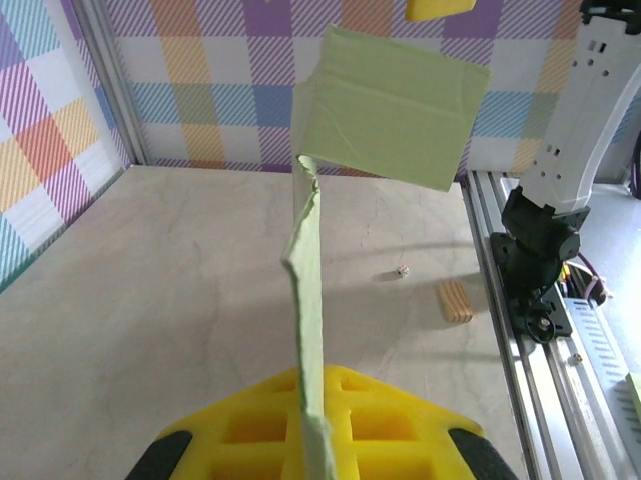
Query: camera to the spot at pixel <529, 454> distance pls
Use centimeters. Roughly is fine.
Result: 39 cm, roughly.
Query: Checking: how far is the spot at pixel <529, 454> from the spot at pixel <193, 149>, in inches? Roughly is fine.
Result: It comes to 32 in.
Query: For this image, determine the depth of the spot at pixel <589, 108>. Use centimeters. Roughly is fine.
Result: About 38 cm from the camera.
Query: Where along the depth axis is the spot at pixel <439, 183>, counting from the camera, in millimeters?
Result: Roughly 109 mm.
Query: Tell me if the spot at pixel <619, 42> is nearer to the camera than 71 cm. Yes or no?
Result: yes
